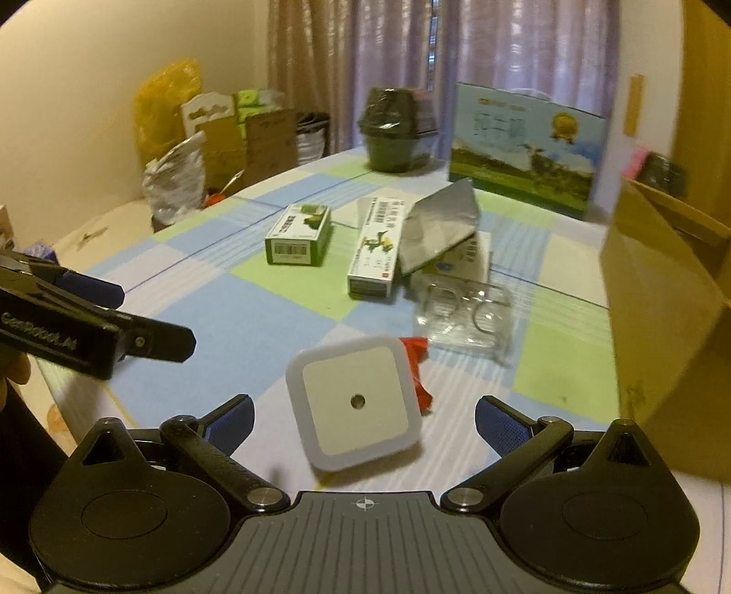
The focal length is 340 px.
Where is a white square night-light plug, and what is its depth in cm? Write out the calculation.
Location: (351, 392)
Opposite edges: (295, 417), (414, 387)
Apparent span = √((414 - 295)² + (417 - 387)²) = 123 px
True span ≈ 6.2 cm
Distance from the camera = focal length · true span / apparent span = 340 · 6.2 / 123 = 17.1 cm
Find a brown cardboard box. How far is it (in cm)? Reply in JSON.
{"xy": [267, 153], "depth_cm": 122.3}
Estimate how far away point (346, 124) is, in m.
1.541
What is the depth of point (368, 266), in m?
0.298
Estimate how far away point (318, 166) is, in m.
0.663
